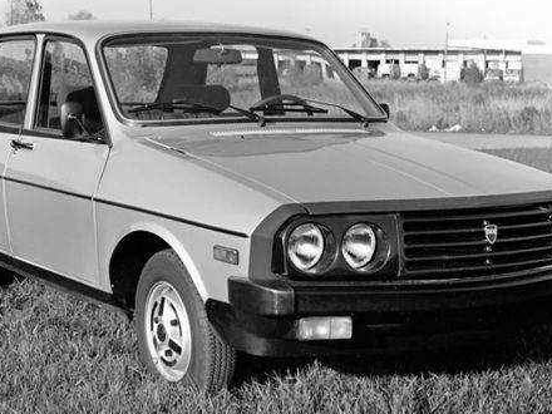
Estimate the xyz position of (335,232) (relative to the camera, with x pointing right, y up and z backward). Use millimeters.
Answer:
(224, -97, -3771)

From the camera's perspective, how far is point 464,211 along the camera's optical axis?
3958 mm

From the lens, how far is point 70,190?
15.9 ft

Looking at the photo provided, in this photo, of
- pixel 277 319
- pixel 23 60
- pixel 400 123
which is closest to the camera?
pixel 277 319

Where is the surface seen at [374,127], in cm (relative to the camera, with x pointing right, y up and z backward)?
(54, 44, -549)

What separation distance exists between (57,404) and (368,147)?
72.4 inches

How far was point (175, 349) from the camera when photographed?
14.1ft

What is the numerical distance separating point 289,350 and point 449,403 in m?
0.73

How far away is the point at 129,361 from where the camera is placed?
182 inches

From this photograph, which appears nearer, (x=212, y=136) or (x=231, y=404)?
(x=231, y=404)

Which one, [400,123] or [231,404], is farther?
[400,123]

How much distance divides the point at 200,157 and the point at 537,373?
5.84 ft

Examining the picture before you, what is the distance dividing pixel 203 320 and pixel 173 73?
1790 mm

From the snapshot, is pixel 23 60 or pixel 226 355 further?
pixel 23 60

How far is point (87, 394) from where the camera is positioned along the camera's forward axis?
164 inches

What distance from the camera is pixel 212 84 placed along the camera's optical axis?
209 inches

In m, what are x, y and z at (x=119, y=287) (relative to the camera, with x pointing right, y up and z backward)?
(-0.73, -0.38, -4.64)

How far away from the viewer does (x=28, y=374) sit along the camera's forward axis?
4.45m

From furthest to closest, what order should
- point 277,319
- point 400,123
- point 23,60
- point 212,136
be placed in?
point 400,123 → point 23,60 → point 212,136 → point 277,319

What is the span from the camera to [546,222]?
4.24 metres

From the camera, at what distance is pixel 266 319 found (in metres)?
3.76

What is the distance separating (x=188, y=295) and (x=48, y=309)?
1933 millimetres

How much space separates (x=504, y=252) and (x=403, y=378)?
2.40ft
